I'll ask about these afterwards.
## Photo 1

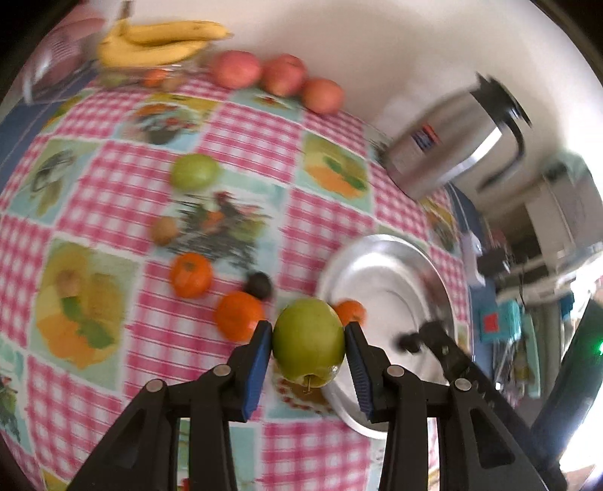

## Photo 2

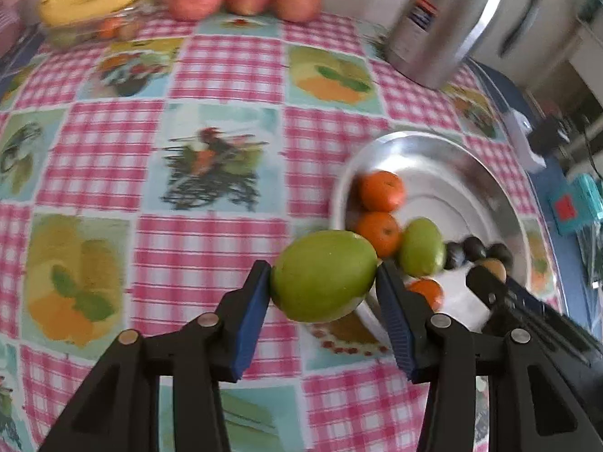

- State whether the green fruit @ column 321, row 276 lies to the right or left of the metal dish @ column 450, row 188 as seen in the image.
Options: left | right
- left
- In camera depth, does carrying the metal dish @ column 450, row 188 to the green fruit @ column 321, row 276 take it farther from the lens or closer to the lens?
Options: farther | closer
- closer
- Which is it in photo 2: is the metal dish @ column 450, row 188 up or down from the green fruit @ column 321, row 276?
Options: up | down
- up
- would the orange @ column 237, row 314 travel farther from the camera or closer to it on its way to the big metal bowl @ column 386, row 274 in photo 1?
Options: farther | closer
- farther
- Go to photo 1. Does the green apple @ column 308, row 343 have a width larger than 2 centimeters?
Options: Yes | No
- Yes
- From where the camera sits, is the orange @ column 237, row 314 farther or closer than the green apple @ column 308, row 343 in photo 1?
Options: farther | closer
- farther
